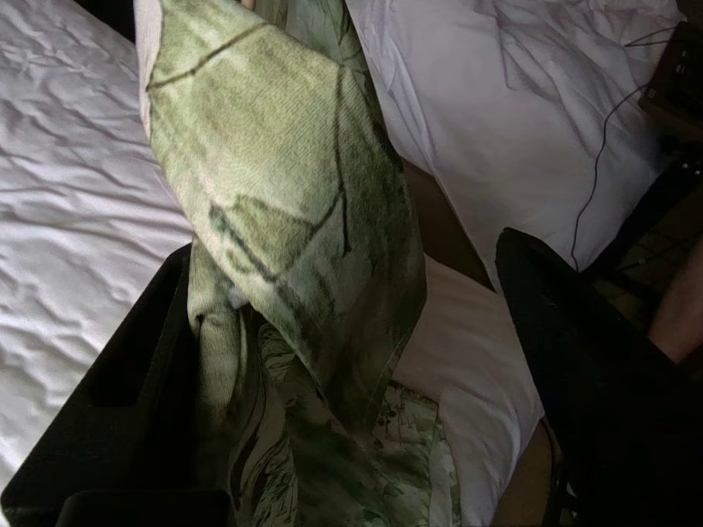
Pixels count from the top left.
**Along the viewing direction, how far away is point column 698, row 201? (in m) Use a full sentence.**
Point column 698, row 201 has a depth from the camera of 1.267 meters.

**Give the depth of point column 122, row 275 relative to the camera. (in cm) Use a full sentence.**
The distance between the lens and point column 122, row 275 is 56.3 centimeters.

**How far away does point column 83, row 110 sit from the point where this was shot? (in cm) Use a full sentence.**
Relative to the camera, point column 83, row 110 sits at a depth of 72.0 centimeters.

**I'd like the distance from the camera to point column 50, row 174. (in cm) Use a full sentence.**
Along the camera's viewing axis, point column 50, row 174 is 62.4 centimeters out.

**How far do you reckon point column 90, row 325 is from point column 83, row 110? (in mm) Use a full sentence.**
The real-world distance between point column 90, row 325 and point column 83, row 110 is approximately 382 millimeters.

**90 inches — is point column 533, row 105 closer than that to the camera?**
Yep

